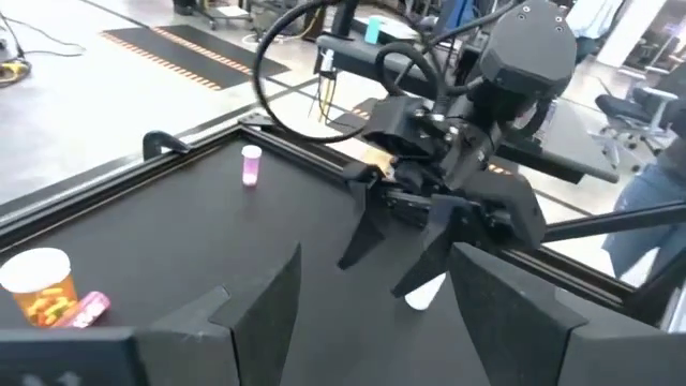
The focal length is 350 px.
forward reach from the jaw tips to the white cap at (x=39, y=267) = 6.5 in
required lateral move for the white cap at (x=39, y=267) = Left
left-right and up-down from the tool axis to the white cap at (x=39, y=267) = Left 11.1 in / down 4.2 in
